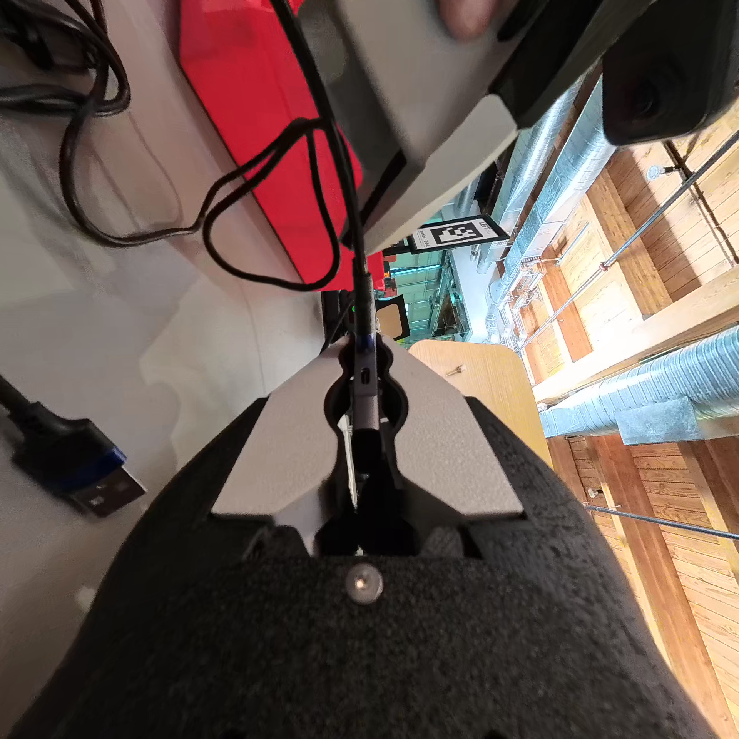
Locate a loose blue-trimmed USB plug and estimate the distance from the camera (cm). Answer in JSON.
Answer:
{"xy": [76, 475], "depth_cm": 8.0}

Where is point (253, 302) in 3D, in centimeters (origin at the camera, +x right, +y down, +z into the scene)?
(-8.5, -4.9, 22.8)

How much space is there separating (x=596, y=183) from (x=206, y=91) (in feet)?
14.506

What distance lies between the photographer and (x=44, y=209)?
0.086 metres

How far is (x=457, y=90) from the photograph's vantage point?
0.272 ft

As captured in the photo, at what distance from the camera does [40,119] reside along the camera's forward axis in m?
0.089

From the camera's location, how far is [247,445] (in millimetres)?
79

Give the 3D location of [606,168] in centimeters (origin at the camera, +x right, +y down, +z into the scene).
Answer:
(256.2, -217.1, 335.3)

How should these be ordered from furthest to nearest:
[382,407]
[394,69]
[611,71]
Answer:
[611,71]
[382,407]
[394,69]

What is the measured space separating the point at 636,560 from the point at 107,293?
4829 mm

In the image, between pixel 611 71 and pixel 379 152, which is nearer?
pixel 379 152

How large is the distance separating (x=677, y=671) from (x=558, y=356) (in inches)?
142.28

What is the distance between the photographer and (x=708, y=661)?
9.878 feet

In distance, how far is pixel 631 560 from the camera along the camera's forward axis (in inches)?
131.96

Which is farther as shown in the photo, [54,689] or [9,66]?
[9,66]

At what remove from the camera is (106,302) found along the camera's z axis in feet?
0.335

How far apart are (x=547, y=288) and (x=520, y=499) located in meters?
5.124

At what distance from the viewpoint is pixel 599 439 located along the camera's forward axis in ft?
12.178
